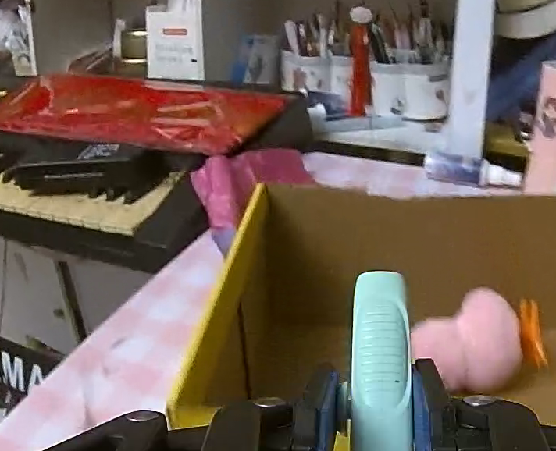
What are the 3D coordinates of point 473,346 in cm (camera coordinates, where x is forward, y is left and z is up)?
(34.6, -12.1, -7.7)

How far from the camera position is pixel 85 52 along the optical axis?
3.664ft

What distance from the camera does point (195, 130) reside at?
2.251 feet

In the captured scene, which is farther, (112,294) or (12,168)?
(112,294)

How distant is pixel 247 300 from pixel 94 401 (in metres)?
0.137

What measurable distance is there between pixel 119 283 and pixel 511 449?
1.189 metres

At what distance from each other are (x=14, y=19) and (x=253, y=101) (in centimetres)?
71.3

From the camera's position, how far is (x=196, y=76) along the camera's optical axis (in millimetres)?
915

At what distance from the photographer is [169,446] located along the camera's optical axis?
93mm

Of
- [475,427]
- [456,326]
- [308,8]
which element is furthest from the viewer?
[308,8]

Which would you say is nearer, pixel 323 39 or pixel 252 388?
pixel 252 388

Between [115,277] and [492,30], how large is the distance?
2.921 feet

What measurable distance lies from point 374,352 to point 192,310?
1.155ft

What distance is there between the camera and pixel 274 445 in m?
0.095

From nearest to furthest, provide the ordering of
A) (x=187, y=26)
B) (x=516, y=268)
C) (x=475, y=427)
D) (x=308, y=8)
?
(x=475, y=427), (x=516, y=268), (x=187, y=26), (x=308, y=8)

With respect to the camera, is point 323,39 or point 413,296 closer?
point 413,296

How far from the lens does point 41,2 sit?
0.998 metres

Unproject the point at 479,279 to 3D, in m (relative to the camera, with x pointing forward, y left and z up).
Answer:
(0.405, -0.145, -0.040)

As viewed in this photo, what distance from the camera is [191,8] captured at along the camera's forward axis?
2.908 feet

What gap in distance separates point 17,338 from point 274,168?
103.7 cm

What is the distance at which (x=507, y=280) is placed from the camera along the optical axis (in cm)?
40.1

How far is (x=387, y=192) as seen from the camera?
0.663m

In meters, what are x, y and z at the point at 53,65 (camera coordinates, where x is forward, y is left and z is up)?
(1.061, 0.450, 0.308)
